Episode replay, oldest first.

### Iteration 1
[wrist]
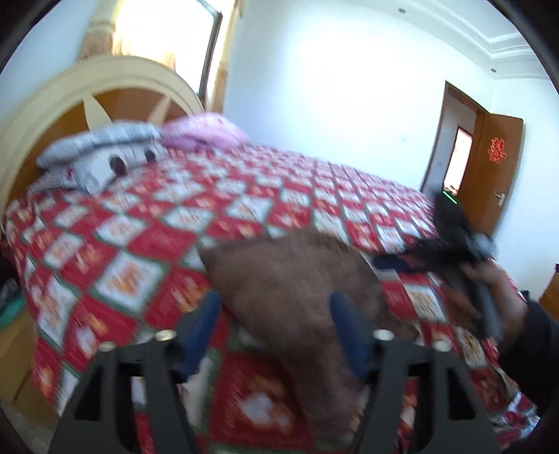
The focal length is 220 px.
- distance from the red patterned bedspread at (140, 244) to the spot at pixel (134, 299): 10.5 cm
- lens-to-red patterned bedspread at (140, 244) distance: 26.3 cm

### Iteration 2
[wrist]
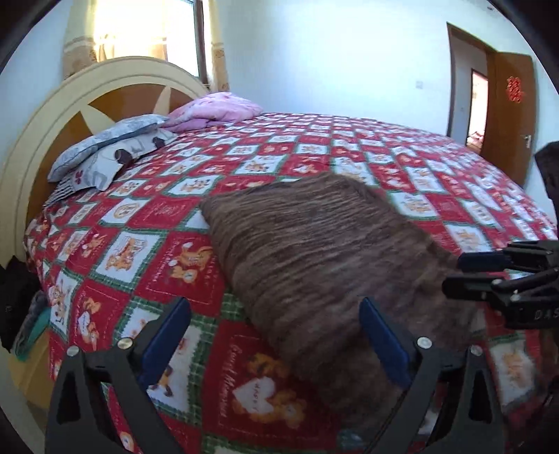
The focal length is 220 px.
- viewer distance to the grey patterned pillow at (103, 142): 44.6 cm
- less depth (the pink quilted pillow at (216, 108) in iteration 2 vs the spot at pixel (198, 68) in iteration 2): the pink quilted pillow at (216, 108) in iteration 2
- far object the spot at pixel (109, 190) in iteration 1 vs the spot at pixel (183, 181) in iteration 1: the spot at pixel (183, 181) in iteration 1
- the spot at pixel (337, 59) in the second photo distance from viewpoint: 148.9 cm
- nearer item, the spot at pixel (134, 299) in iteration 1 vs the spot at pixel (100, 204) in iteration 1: the spot at pixel (134, 299) in iteration 1
